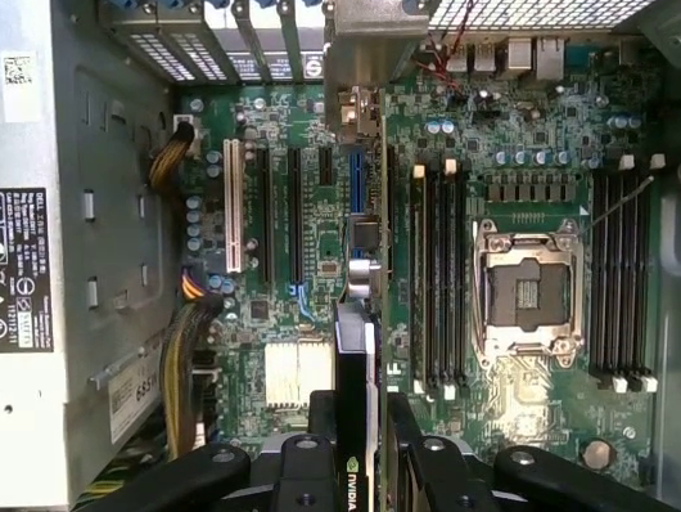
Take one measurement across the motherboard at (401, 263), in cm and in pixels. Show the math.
Actual span ≈ 31.7 cm
Edge pixels: (182, 261), (652, 267)
Span in the image = √((652 - 182)² + (267 - 261)²) = 470 px
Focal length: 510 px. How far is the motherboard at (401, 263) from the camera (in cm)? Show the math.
Depth = focal length · actual span / span in the image = 510 · 31.7 / 470 = 34.4 cm
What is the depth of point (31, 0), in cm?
18.8
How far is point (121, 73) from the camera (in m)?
0.256
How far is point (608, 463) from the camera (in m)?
0.350
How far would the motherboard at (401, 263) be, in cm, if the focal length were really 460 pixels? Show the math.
Depth = focal length · actual span / span in the image = 460 · 31.7 / 470 = 31.0 cm
